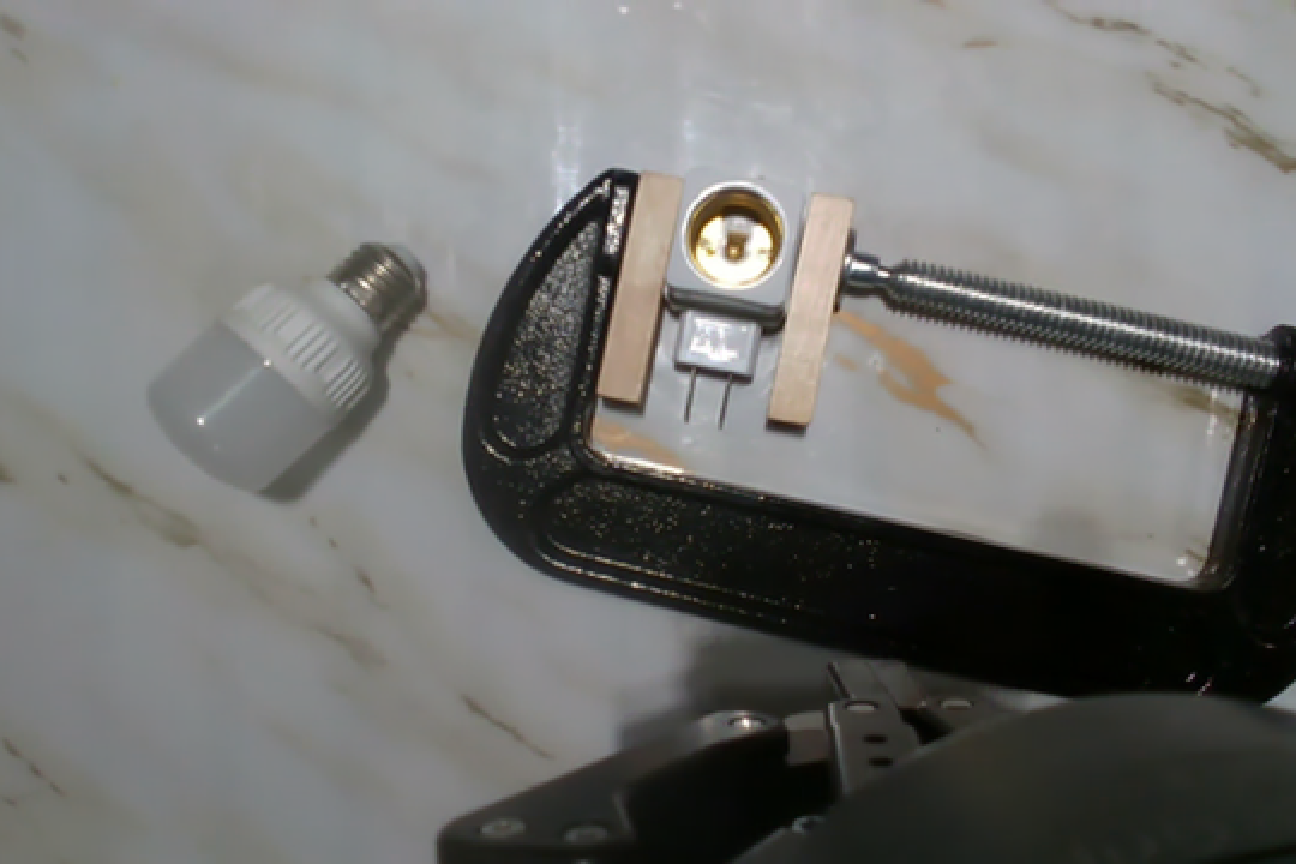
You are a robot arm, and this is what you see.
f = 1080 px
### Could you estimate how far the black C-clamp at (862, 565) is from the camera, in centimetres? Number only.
36.3

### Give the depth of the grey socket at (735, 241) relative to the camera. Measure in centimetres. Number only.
35.2

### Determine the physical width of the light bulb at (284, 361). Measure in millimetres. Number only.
48

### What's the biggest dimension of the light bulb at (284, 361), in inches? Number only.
3.6

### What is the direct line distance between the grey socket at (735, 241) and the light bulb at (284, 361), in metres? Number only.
0.146

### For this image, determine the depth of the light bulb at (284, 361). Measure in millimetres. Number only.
331

